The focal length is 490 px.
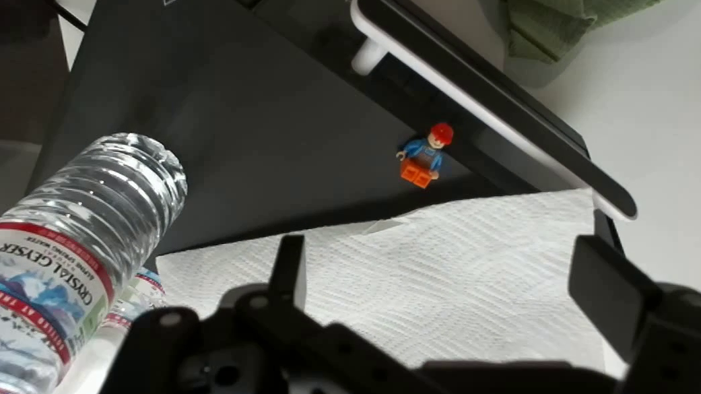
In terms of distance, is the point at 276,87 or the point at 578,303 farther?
the point at 276,87

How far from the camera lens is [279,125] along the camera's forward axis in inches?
11.02

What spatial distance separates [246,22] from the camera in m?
0.251

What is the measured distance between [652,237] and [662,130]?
0.122 metres

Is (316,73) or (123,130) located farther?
(123,130)

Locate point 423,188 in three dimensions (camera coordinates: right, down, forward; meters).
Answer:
(0.040, -0.005, 0.274)

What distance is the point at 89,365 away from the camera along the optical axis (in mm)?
679

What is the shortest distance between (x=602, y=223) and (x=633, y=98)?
17.7cm

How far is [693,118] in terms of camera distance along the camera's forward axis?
1.496 feet

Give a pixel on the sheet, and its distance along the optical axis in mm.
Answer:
(452,281), 320 mm

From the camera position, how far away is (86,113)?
0.290m

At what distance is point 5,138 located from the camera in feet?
5.172

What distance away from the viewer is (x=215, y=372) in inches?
4.39

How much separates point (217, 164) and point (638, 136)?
395 mm

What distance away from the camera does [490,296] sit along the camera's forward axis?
1.056 feet

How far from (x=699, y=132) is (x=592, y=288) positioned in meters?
0.412

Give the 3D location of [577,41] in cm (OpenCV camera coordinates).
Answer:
(18.7, -12.8, 40.8)

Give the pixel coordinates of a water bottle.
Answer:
[40,281]

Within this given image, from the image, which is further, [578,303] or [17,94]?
[17,94]
